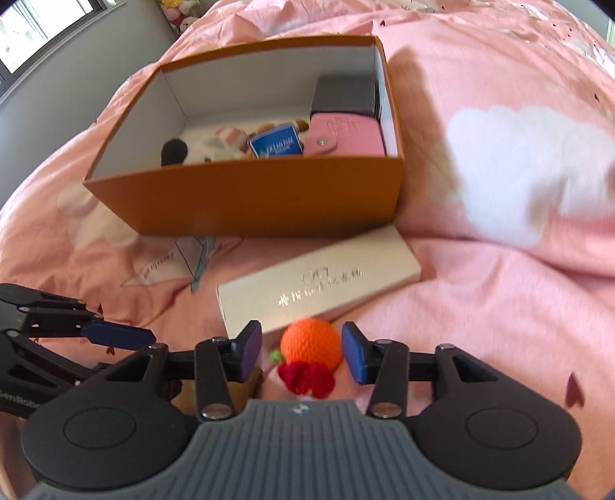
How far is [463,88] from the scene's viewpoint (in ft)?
0.587

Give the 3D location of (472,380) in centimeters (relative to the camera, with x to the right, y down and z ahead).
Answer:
(4.9, 3.5, 6.8)

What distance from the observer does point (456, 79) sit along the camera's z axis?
18.8cm

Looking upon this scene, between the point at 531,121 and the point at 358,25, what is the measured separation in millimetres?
443

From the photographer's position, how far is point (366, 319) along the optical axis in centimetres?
19.8

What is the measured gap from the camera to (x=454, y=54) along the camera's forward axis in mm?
205

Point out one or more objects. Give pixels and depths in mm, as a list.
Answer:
- orange toy [311, 342]: 180 mm
- bedspread [481, 308]: 144 mm
- long white box [319, 281]: 215 mm
- orange box [246, 200]: 234 mm

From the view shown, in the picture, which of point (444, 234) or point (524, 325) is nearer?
point (524, 325)

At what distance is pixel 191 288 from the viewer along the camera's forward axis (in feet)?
0.958

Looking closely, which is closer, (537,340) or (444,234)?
(537,340)

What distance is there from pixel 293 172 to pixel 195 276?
167 millimetres

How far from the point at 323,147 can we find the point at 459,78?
0.146 m

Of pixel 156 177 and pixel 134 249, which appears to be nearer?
pixel 156 177

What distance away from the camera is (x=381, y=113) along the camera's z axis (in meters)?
0.267

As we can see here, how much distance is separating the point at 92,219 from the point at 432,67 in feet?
1.417

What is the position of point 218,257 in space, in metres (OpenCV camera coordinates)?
(-0.089, -0.003, 0.298)

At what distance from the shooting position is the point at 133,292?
27.8 centimetres

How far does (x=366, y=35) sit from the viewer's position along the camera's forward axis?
25.3 centimetres
